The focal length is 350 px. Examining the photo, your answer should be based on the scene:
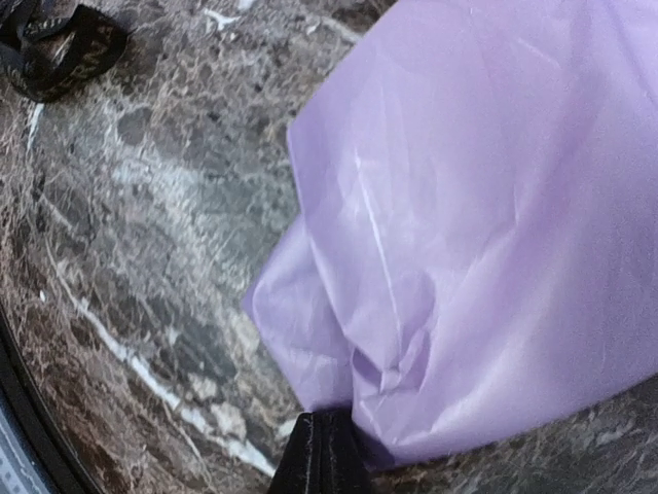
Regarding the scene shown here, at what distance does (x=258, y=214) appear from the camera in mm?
102

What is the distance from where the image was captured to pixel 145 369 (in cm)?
11.1

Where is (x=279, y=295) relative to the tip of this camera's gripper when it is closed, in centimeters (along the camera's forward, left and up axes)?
(0.4, 1.2, 3.8)

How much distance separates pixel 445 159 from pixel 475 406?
0.068m

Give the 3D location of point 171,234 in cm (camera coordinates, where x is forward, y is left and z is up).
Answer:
(10.9, 4.9, 0.4)

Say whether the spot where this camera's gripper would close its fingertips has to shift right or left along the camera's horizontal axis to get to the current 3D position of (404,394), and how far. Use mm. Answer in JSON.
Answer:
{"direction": "right", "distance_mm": 23}

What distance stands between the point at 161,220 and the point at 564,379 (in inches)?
5.29

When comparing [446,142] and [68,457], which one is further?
[68,457]

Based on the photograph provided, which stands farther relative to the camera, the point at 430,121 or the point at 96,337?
the point at 96,337

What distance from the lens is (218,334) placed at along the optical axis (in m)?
0.105

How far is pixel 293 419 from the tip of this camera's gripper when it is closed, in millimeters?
10

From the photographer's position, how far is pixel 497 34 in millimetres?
87

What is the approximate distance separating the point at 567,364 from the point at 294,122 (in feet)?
0.346

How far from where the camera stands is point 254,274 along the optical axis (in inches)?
4.02

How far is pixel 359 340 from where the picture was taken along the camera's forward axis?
3.53 inches

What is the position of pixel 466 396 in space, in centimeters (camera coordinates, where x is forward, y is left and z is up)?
(8.4, -3.9, -4.0)

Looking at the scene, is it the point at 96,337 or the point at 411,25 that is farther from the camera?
the point at 96,337

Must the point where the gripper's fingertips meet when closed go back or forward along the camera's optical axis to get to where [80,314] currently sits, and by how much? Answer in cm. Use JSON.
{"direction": "forward", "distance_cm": 2.5}

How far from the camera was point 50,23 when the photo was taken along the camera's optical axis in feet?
0.397

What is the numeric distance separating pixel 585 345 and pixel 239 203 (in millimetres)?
111

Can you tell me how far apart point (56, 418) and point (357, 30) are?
0.683ft

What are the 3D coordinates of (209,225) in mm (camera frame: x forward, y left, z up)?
(106, 34, 7)

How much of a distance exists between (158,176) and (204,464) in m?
0.103

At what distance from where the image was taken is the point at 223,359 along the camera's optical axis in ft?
0.342

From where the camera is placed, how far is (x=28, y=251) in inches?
5.02
